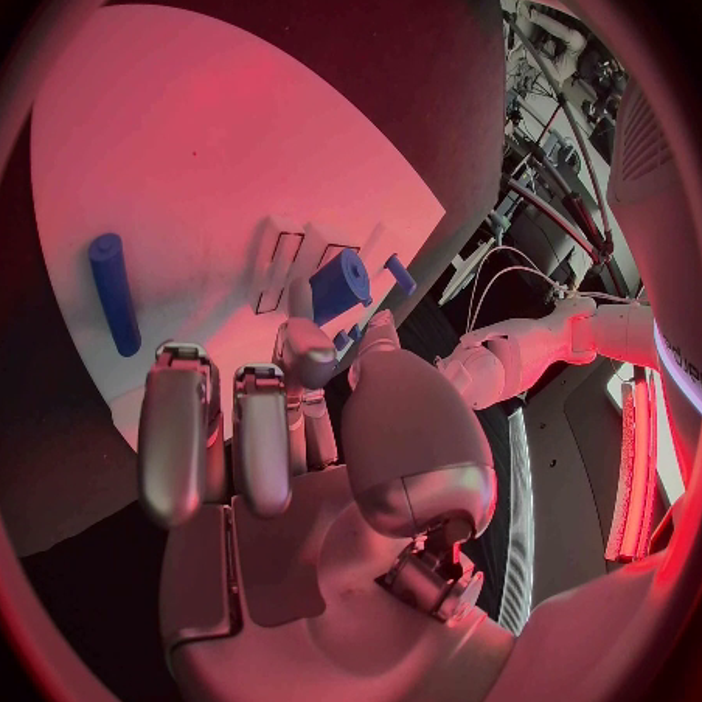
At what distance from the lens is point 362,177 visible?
126 mm

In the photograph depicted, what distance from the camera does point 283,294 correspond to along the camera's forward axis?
140mm

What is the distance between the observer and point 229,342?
0.487 ft

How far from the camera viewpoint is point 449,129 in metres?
0.144

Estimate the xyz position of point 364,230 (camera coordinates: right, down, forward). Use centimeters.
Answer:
(1.2, -8.5, 17.3)

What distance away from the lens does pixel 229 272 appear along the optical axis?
0.106m

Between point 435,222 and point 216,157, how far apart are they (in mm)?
301

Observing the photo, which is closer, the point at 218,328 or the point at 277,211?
the point at 277,211

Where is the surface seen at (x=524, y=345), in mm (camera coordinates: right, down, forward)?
(313, -7, 305)

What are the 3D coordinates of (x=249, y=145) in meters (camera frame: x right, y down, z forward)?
(-0.042, -0.070, 0.065)

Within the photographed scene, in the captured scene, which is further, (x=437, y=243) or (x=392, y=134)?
(x=437, y=243)

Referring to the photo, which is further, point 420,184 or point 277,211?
point 420,184

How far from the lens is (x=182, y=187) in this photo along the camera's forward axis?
0.056m

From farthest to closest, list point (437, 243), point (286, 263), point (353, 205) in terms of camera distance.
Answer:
point (437, 243) > point (353, 205) > point (286, 263)

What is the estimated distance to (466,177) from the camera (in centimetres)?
24.6

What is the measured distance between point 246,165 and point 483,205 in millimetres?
569

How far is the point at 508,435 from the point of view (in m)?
2.497

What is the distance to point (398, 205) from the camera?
0.181 m

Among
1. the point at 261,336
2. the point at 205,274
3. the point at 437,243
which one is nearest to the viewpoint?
the point at 205,274

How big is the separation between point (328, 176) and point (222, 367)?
0.149 meters

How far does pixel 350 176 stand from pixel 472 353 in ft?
1.011

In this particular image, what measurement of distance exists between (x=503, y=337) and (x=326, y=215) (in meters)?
0.356

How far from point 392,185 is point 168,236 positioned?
0.161 m
